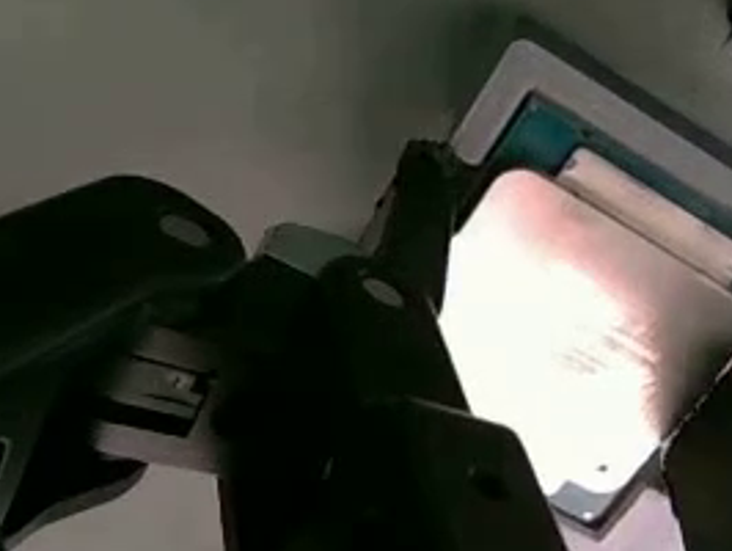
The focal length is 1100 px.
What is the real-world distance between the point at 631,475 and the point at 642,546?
0.03 meters

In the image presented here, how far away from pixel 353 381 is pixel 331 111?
68 mm

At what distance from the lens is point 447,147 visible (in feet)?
0.48

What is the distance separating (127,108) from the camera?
161 mm

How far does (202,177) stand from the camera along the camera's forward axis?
0.16 metres

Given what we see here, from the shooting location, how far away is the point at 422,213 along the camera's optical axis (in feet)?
0.43

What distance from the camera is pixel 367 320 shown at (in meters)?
0.11

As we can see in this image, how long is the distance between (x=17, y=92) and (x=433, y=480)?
0.340 ft

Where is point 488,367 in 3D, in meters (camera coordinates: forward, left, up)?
(0.149, -0.017, -0.013)

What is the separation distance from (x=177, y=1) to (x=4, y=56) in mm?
26

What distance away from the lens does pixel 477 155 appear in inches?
5.61

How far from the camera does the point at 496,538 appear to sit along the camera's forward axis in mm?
79

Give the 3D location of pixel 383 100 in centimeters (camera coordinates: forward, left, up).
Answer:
(15.4, -0.3, 2.4)

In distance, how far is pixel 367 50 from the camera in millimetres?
152

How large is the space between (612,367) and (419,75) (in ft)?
0.16

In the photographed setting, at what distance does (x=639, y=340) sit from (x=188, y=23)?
7.4cm

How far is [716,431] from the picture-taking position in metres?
0.14

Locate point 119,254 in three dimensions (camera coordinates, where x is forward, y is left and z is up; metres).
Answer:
(0.103, 0.022, 0.002)

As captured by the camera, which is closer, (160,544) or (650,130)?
(650,130)
